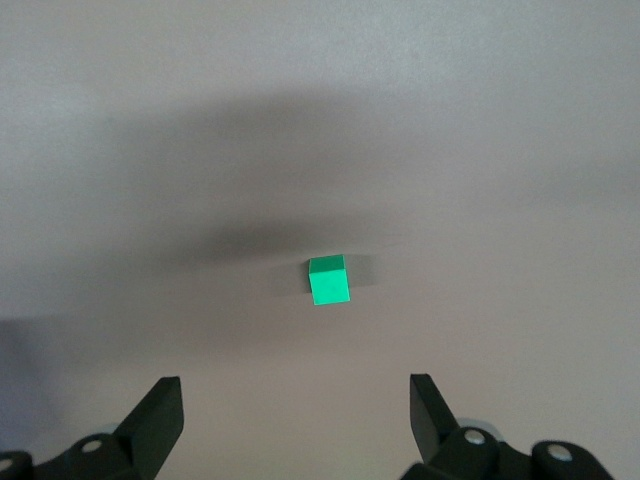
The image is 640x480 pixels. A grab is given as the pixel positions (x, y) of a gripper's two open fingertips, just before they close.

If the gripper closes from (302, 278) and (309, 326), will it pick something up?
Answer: No

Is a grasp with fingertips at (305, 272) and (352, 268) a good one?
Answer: Yes

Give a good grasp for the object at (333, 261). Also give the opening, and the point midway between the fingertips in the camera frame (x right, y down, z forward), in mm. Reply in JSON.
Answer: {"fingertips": [[301, 279], [357, 271]], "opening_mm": 57, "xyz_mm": [7, 34, 394]}

